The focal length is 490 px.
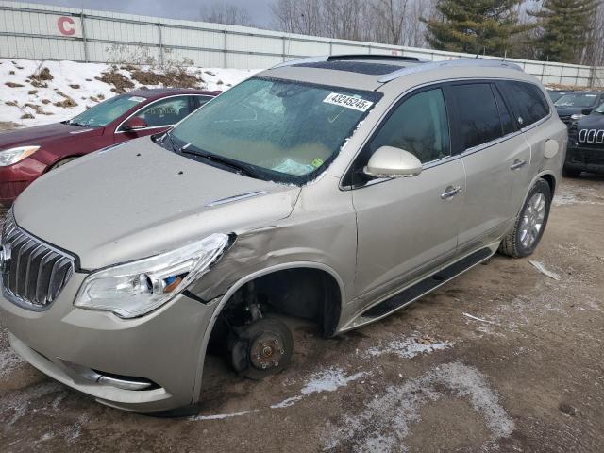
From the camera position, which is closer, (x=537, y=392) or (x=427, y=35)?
(x=537, y=392)

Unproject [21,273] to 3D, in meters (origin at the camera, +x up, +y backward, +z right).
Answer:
(-0.22, -2.34, -1.33)

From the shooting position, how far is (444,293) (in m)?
4.20

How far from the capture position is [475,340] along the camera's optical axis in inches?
136

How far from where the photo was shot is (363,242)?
2.87 m

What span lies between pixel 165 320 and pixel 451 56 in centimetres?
3230

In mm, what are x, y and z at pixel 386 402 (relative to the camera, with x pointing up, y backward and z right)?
(-978, -2746, 469)

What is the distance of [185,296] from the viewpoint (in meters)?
2.15

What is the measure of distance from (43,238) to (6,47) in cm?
1983

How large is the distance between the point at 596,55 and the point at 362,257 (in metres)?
67.5

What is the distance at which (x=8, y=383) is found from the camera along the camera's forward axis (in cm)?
278

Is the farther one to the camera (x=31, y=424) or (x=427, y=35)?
(x=427, y=35)

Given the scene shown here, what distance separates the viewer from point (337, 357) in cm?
315

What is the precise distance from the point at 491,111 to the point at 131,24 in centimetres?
2068

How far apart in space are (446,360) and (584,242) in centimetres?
340

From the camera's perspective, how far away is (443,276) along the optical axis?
3730 millimetres

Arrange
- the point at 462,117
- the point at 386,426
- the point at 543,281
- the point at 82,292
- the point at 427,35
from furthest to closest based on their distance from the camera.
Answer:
the point at 427,35 > the point at 543,281 > the point at 462,117 > the point at 386,426 > the point at 82,292

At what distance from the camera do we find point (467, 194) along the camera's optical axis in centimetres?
358

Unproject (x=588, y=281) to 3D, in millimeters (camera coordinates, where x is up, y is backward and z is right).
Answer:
(-507, -4535, 2629)

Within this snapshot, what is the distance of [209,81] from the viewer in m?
22.4

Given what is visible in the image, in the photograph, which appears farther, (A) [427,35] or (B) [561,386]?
(A) [427,35]

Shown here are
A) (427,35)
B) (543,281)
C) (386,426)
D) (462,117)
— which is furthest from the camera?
(427,35)

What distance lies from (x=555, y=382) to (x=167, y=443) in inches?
89.5
